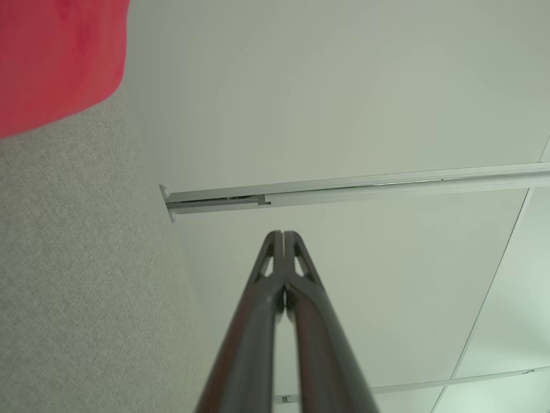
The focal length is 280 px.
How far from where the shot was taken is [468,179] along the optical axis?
722 millimetres

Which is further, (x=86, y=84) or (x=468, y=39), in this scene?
(x=468, y=39)

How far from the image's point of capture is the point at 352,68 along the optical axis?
0.61m

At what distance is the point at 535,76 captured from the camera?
1.980 ft

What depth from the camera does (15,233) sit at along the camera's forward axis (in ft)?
0.54

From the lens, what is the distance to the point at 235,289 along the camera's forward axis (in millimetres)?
902

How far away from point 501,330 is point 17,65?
141.9 centimetres

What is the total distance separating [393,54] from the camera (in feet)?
1.96

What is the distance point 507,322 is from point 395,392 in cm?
56.3

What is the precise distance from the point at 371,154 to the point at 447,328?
79.7cm

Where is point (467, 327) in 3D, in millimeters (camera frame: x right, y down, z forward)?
(752, 471, 1019)

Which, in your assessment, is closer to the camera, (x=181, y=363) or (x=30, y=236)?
(x=30, y=236)

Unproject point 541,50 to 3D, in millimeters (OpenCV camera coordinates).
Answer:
(592, -349, 577)

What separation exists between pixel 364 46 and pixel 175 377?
682 mm

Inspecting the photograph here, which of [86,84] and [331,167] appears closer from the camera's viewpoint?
[86,84]

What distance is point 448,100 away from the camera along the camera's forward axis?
63.9cm

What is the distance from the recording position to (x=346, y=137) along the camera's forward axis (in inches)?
27.17

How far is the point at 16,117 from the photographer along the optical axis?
0.344 ft

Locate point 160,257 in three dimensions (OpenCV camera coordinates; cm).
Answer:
(-14.2, 6.4, 35.4)

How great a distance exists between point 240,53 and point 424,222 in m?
0.65

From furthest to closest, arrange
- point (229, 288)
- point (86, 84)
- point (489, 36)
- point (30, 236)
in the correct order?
point (229, 288), point (489, 36), point (30, 236), point (86, 84)

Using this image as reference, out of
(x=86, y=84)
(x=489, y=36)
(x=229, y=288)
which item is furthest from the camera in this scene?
(x=229, y=288)

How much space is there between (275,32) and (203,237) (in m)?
0.54
